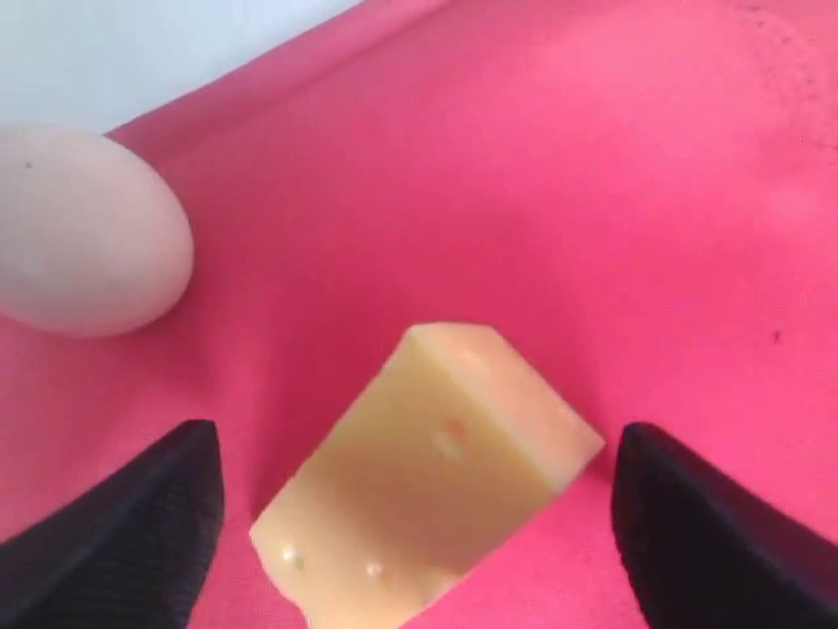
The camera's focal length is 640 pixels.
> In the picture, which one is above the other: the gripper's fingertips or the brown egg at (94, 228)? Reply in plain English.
In the picture, the brown egg at (94, 228) is above the gripper's fingertips.
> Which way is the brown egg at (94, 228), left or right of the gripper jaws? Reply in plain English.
To center on the brown egg at (94, 228), the arm must translate left.
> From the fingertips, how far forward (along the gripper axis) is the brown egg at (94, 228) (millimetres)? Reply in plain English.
Counting only the direction the gripper points, the brown egg at (94, 228) is ahead of the jaw tips by 17 millimetres.
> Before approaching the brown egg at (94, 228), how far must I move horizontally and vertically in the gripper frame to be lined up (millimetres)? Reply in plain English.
In the gripper frame, pointing the fingers straight at the brown egg at (94, 228) calls for a shift of 59 millimetres to the left and 40 millimetres up.
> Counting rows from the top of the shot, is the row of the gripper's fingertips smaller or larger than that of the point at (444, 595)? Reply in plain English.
The row number is smaller for the gripper's fingertips.
